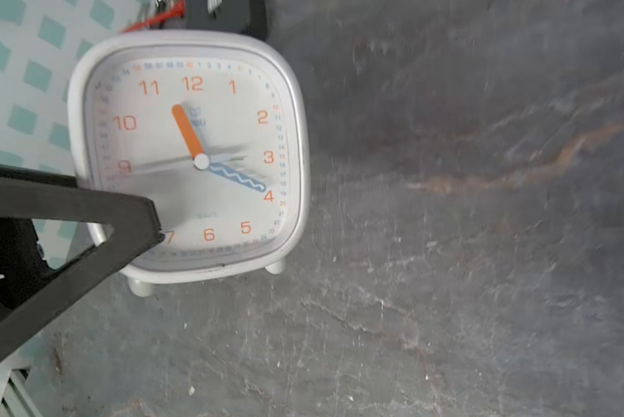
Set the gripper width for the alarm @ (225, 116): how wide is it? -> Roughly 3.9in.
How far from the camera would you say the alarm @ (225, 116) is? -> Roughly 7.3in.
